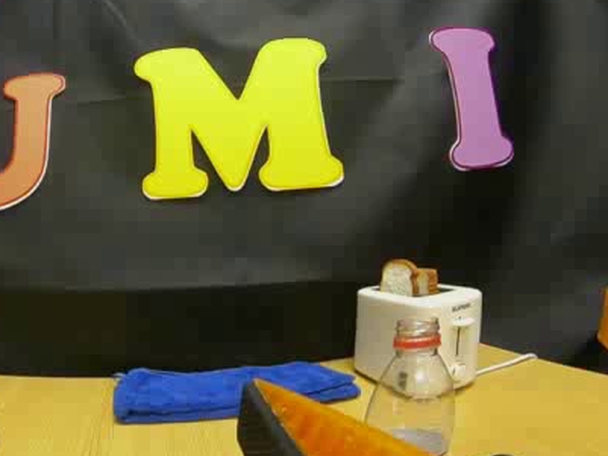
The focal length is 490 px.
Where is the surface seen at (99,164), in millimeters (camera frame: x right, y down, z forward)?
(-338, -121, 740)

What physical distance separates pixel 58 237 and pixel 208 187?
0.882ft

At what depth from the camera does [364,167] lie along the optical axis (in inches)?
32.04

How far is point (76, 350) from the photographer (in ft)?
2.358

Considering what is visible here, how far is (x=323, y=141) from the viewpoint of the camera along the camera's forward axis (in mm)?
803

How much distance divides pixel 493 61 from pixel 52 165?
0.877 m

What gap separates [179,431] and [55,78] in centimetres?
70.3

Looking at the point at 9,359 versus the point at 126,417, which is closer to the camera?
the point at 126,417

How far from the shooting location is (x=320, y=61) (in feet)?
2.662

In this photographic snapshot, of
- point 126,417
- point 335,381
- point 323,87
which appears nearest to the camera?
point 126,417

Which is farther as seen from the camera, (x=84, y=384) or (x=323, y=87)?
(x=323, y=87)

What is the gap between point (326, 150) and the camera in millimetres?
804

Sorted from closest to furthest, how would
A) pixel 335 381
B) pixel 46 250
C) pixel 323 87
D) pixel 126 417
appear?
pixel 126 417, pixel 335 381, pixel 46 250, pixel 323 87

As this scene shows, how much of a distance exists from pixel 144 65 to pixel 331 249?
0.480m

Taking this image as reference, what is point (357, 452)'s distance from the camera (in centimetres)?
11.3

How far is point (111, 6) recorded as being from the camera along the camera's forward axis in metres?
0.764

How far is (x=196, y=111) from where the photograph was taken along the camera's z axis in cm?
77.0

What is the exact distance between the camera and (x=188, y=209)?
0.762 metres

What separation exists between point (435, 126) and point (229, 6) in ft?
1.475

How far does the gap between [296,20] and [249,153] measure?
30.6 cm

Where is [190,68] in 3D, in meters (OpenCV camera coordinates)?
(-0.184, -0.313, 0.774)

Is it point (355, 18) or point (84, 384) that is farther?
point (355, 18)

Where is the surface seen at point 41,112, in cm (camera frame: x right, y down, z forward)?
(-45.2, -23.3, 72.7)
